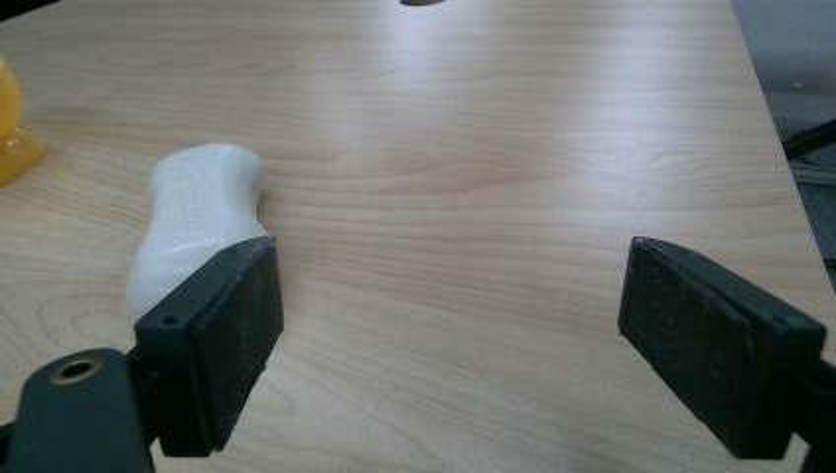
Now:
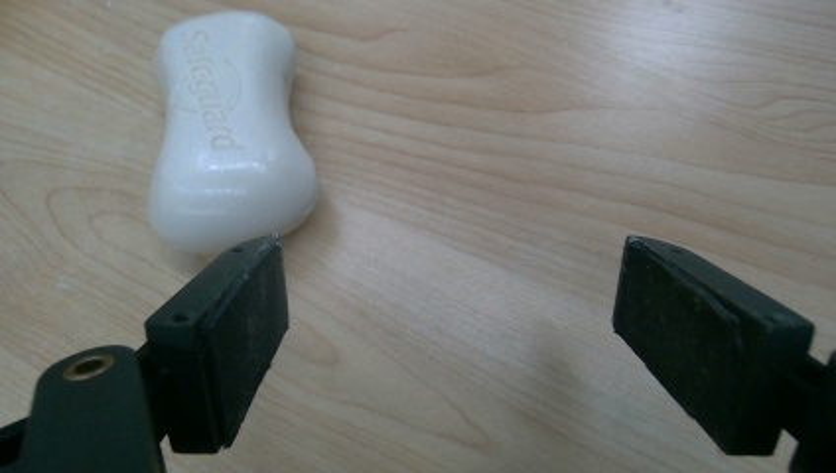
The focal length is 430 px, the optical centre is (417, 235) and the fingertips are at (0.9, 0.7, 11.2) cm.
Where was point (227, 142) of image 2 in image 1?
[198, 225]
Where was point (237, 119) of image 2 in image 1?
[208, 209]
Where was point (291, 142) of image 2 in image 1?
[254, 224]
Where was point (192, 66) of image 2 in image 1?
[175, 179]
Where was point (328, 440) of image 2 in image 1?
out of view
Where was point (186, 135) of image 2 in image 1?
[164, 225]
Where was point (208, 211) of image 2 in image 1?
[177, 280]
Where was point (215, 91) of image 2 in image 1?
[192, 193]
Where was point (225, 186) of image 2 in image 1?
[193, 257]
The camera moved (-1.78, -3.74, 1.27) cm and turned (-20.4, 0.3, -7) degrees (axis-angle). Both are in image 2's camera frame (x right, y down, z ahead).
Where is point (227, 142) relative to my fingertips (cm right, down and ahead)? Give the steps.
Match in image 1: (198, 225)
Lens distortion: small
Without the rotation = (198, 225) rotated by (20.4, -0.3, 7) degrees = (189, 33)
Disparity in y = 33 - 142 = -109 px
Pixels from centre = 33 - 235 = -202 px
Depth = (focal length * move down - pixels from centre * move ahead) / disparity = (430 * (-3.74) - (-202) * 1.27) / (-109) = (-1608.2 - (-256.54)) / (-109) = -1351.66 / (-109) = 12.4 cm
Right of the camera = (x - centre x) * depth / focal length = (227 - 417) * 12.4 / 430 = -5.5 cm
Down from the camera = (y - centre y) * depth / focal length = (142 - 235) * 12.4 / 430 = -2.7 cm
Offset = (right, down, depth) - fingertips = (-5.5, -2.7, 12.4) - (0.9, 0.7, 11.2) = (-6.4, -3.4, 1.2) cm
Between the fingers? no
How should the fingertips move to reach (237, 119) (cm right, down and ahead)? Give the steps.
Match in image 1: (208, 209)
Lens distortion: small
Without the rotation = (208, 209) rotated by (20.4, -0.3, 7) degrees = (199, 15)
Disparity in y = 15 - 119 = -104 px
Pixels from centre = 15 - 235 = -220 px
Depth = (focal length * move down - pixels from centre * move ahead) / disparity = (430 * (-3.74) - (-220) * 1.27) / (-104) = (-1608.2 - (-279.4)) / (-104) = -1328.8 / (-104) = 12.8 cm
Right of the camera = (x - centre x) * depth / focal length = (237 - 417) * 12.8 / 430 = -5.4 cm
Down from the camera = (y - centre y) * depth / focal length = (119 - 235) * 12.8 / 430 = -3.5 cm
Offset = (right, down, depth) - fingertips = (-5.4, -3.5, 12.8) - (0.9, 0.7, 11.2) = (-6.3, -4.2, 1.6) cm
Between the fingers? no
